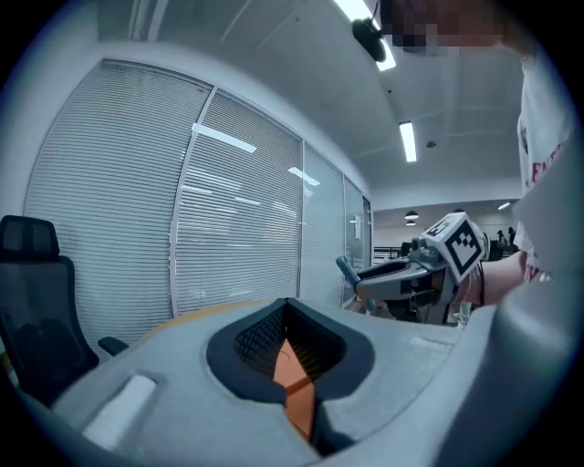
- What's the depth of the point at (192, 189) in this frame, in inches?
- 28.6 in
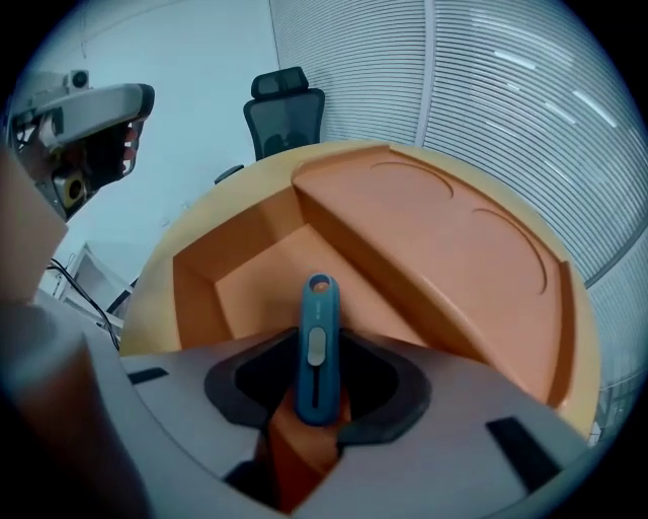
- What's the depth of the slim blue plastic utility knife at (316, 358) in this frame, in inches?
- 3.4 in
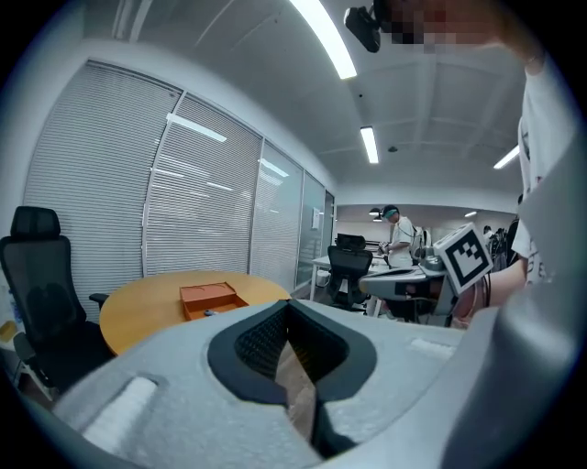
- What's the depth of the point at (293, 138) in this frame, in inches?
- 86.1 in
